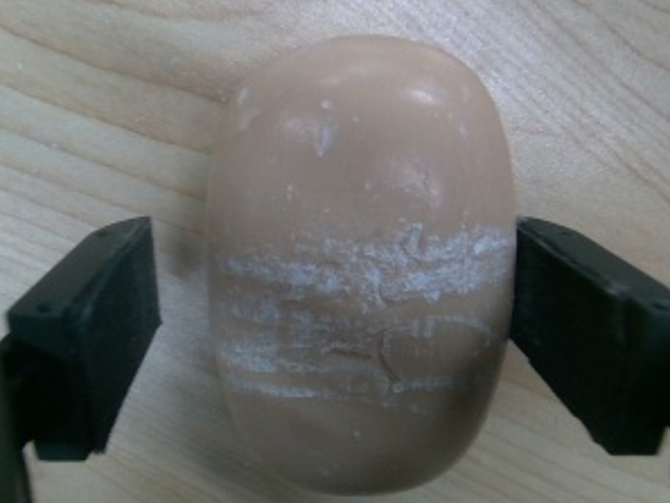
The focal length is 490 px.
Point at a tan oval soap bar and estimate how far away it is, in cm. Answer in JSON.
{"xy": [359, 231], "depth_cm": 7.0}
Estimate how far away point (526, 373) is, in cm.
11.7
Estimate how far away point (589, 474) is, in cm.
12.3
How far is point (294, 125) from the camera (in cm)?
6.9
